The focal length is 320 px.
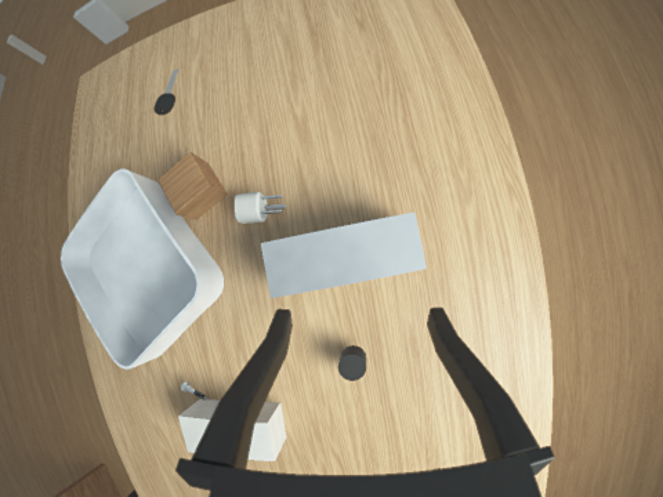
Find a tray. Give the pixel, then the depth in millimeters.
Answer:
(138, 269), 292 millimeters

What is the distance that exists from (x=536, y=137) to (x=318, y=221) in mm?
1195

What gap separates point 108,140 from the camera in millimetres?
309

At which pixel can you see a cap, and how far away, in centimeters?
(352, 363), 24.1 centimeters

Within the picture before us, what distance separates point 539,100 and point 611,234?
0.642m

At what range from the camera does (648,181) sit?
0.959m

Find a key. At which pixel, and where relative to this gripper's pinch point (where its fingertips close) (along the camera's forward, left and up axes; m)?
(166, 98), offset (0.138, 0.201, 0.204)

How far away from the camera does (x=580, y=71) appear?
1016mm

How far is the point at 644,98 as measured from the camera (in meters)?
0.965

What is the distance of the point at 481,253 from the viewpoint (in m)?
0.262

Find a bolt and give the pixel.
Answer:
(191, 390)

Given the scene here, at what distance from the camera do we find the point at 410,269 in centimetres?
21.3

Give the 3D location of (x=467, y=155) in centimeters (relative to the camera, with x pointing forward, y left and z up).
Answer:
(26.7, -12.5, 8.6)

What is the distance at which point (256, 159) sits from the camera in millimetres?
287

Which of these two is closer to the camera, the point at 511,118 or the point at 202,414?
the point at 202,414

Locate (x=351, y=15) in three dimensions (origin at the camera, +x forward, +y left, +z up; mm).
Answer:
(285, -21, 254)

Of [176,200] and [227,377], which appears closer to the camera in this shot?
[176,200]

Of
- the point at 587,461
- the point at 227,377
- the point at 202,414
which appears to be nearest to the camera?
the point at 202,414

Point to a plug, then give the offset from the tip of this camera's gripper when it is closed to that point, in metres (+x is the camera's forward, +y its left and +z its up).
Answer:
[254, 207], offset (0.096, 0.078, 0.070)

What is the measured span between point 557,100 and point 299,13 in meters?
1.301

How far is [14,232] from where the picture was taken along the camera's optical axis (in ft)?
4.288

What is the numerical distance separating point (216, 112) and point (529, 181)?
1147mm

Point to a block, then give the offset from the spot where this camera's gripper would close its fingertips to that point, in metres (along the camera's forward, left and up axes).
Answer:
[343, 256], offset (0.058, 0.007, 0.031)
